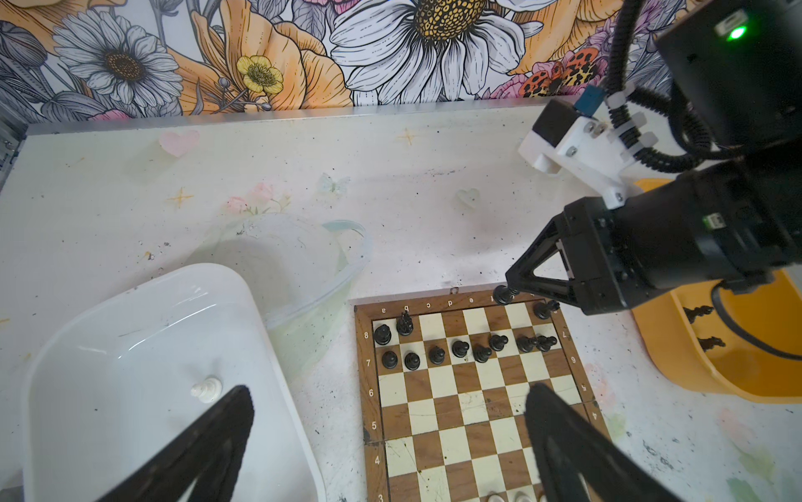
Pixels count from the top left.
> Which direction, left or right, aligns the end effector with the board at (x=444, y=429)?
The board? right.
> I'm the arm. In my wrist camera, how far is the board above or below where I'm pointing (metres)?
Shift 0.179 m down to line up.
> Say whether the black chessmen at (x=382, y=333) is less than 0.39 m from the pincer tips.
Yes
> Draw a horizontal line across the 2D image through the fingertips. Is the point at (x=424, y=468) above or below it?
In the 2D image, the point at (x=424, y=468) is below the fingertips.
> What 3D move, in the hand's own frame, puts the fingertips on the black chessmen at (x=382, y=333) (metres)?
Shift 0.006 m left, 0.114 m down and 0.151 m forward.
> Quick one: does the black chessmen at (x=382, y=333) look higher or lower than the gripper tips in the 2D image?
The black chessmen at (x=382, y=333) is higher in the 2D image.
